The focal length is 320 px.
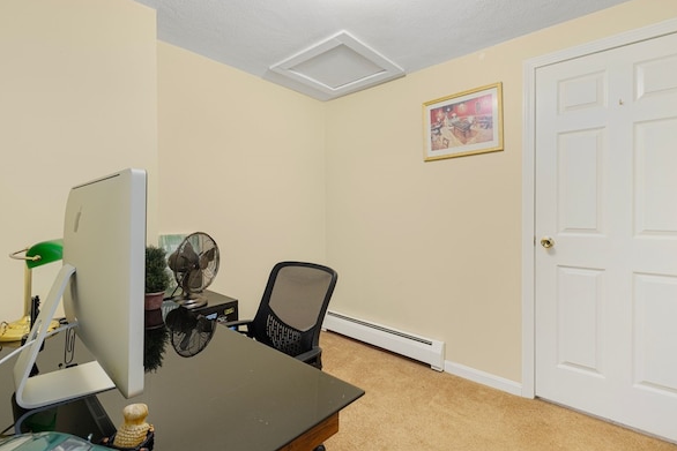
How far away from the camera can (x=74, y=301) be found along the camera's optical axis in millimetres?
791

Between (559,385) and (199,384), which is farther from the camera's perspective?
(559,385)

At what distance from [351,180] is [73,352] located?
2.49m

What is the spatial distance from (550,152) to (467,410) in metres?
1.72

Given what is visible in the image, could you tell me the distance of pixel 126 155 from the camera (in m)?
1.77

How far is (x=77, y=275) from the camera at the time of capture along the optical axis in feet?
2.43

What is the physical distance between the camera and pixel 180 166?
88.6 inches

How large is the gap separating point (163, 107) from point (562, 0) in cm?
255

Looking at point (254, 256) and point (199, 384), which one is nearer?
point (199, 384)

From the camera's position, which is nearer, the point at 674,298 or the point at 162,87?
the point at 674,298

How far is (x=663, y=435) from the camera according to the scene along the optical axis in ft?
5.91

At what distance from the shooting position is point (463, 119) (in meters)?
2.40

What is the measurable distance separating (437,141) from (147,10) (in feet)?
7.00

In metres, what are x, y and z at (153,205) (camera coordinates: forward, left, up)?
(1.92, 1.15, 0.12)

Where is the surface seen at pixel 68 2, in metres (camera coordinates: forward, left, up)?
(1.54, 1.38, 1.14)

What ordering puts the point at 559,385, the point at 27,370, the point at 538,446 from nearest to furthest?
the point at 27,370, the point at 538,446, the point at 559,385

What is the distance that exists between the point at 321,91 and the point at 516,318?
250 centimetres

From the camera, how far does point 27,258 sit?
1106mm

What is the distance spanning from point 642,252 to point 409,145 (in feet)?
5.36

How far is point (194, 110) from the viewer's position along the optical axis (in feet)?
7.59

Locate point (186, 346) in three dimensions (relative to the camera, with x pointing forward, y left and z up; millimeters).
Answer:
(1130, 547, -435)

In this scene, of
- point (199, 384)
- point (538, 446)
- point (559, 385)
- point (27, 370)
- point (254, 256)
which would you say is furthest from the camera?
point (254, 256)

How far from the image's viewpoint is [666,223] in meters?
1.77
